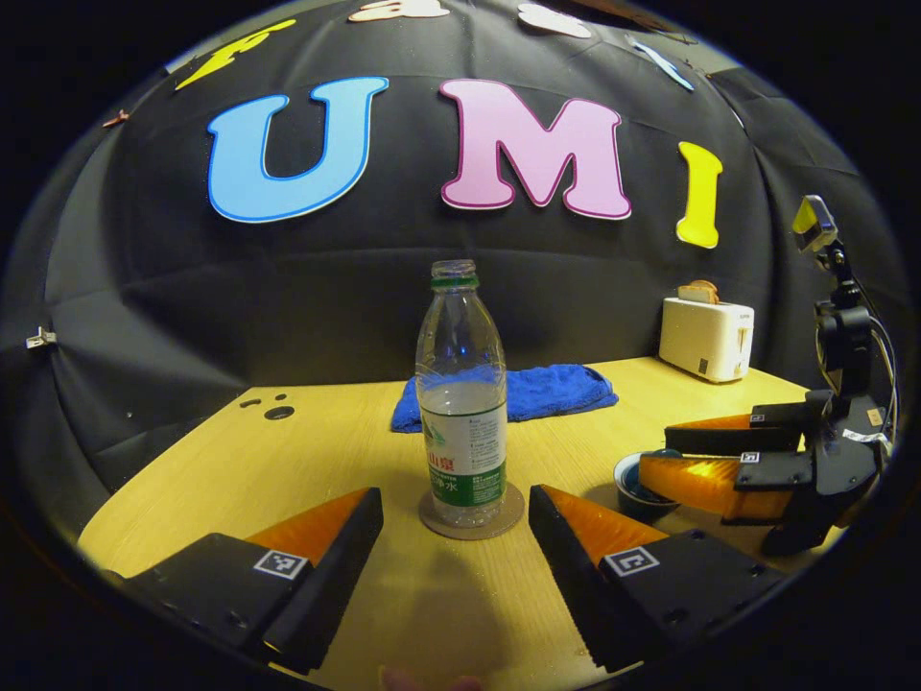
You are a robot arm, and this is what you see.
the round brown coaster near [507, 519]–the bottle near [460, 356] distance (inches):
6.3
depth of the round brown coaster near [507, 519] (inches):
8.3
true width of the bottle near [460, 356] (inches):
2.0
